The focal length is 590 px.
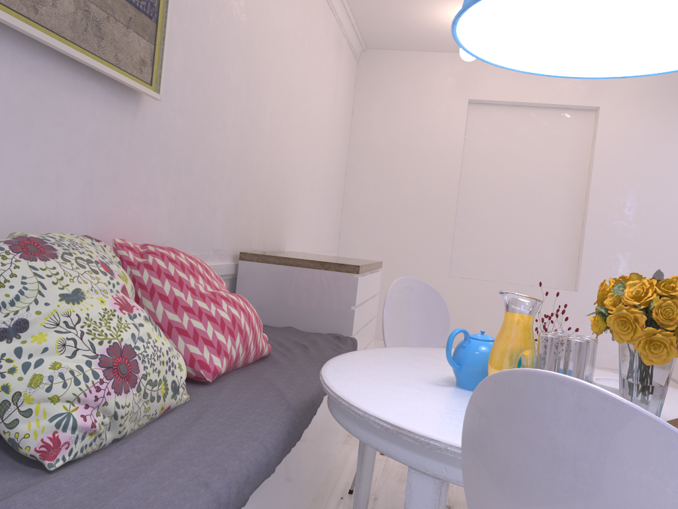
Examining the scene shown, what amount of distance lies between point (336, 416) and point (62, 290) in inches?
26.3

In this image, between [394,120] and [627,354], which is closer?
[627,354]

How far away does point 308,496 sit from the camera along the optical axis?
2097mm

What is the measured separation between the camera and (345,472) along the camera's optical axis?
2.46 metres

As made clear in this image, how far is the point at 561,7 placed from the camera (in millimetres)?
1348

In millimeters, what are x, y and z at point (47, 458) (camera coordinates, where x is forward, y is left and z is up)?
(1084, 538, -376)

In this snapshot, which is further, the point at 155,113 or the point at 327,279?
the point at 327,279

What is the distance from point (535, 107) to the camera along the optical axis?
5.85 meters

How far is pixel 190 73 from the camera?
2.46 meters

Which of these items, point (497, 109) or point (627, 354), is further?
point (497, 109)

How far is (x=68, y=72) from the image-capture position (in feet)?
5.61

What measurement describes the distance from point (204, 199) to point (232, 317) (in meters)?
0.97

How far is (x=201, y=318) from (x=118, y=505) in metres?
0.88

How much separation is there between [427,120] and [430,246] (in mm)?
1268

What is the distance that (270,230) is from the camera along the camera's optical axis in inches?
148

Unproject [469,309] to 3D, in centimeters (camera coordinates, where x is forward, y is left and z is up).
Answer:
(585, -130, -54)

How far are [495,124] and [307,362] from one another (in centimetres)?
437

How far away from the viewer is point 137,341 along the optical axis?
1347mm

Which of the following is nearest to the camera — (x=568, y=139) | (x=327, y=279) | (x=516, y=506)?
(x=516, y=506)

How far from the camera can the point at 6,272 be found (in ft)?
4.01

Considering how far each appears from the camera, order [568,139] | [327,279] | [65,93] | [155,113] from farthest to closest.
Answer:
[568,139], [327,279], [155,113], [65,93]

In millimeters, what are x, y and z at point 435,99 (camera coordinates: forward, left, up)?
(5897, -968, 1559)

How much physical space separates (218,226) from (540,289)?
3830 millimetres
